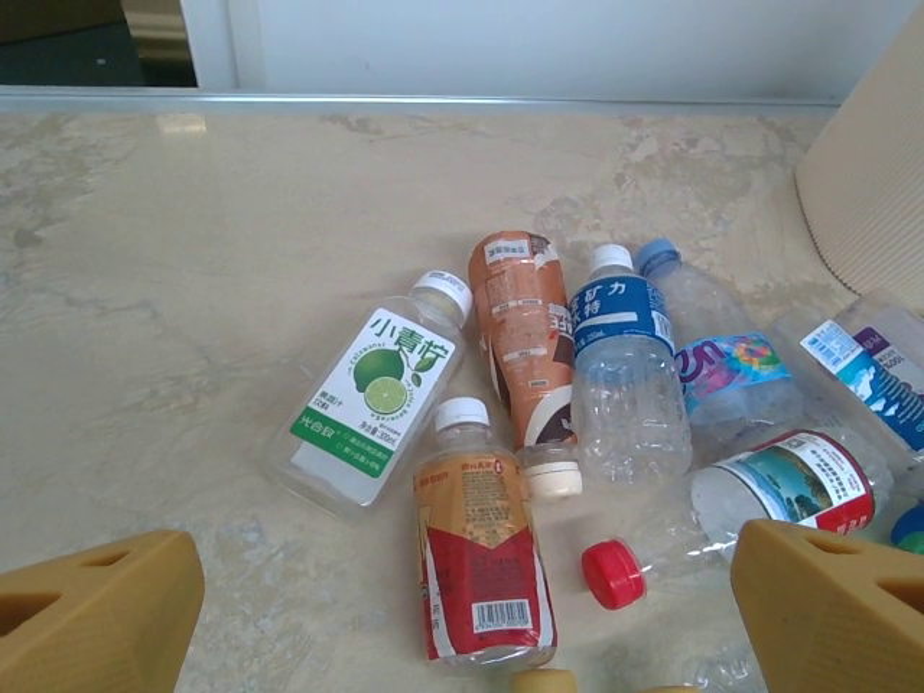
<question>Which half of the frame is the better place to drop a tool that must not touch the loose red cap at pixel (x=614, y=573), left or right?</question>
<answer>left</answer>
<question>Which gripper side, left or right, should face away from the loose red cap at pixel (x=614, y=573) for a sideways push, as the camera sees it?</question>
<answer>left</answer>
